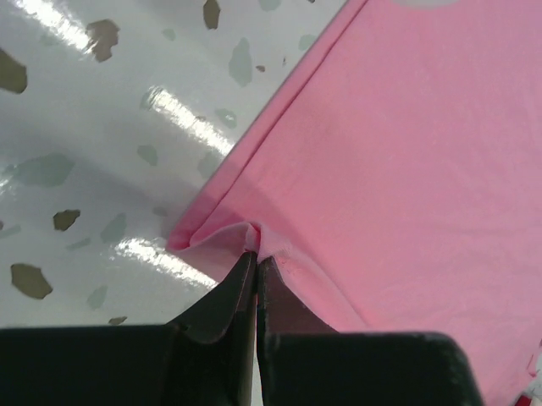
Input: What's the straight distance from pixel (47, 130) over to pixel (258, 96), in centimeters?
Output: They're about 9.9 centimeters apart.
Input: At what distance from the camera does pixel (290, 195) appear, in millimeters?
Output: Roughly 206 millimeters.
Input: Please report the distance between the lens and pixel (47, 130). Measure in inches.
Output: 5.4 inches, roughly.
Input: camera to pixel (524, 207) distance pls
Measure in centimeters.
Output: Its depth is about 36.2 centimeters.
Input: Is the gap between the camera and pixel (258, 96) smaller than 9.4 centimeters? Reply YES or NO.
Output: NO
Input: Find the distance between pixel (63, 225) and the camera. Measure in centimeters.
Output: Approximately 15.1 centimeters.
